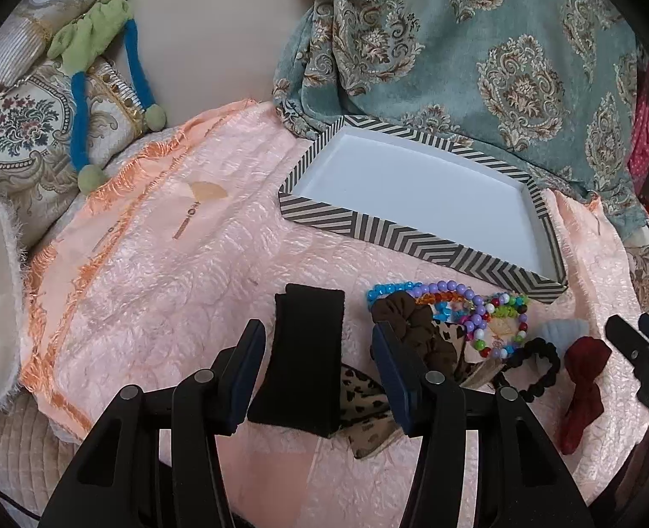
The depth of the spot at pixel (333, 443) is 149 mm.
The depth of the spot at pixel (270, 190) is 279 mm.
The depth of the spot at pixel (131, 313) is 170 mm.
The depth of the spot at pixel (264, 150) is 376 mm.
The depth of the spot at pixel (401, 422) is 69 mm.
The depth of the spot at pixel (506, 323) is 206 mm.
